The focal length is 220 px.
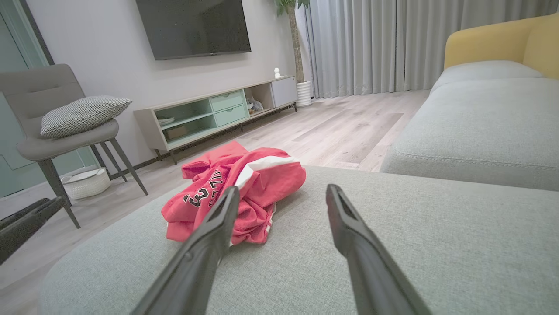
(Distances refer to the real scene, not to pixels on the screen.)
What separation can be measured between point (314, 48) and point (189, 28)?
88.68 inches

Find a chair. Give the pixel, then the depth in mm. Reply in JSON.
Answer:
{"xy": [39, 88], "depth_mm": 1242}

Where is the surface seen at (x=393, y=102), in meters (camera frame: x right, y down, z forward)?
(1.338, -0.854, 2.513)

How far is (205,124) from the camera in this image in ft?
7.461

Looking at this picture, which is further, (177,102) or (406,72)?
(406,72)

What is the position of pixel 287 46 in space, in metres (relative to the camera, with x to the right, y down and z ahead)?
(0.113, -1.957, 3.261)

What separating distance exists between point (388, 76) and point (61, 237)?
3884mm

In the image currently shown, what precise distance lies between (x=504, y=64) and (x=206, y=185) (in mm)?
2283

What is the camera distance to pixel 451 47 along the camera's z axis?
2.142m

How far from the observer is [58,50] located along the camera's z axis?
146.5 cm

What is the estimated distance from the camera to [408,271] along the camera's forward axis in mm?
197

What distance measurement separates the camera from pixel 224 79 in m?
2.534

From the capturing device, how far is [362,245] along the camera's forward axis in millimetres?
70

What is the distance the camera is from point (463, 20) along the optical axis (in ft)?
7.937

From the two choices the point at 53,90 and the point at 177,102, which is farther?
the point at 177,102

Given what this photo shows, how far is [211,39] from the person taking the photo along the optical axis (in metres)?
2.238

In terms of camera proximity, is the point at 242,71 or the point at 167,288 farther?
the point at 242,71

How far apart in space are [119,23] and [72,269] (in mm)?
2201

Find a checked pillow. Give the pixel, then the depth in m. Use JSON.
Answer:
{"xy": [82, 114], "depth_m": 1.158}
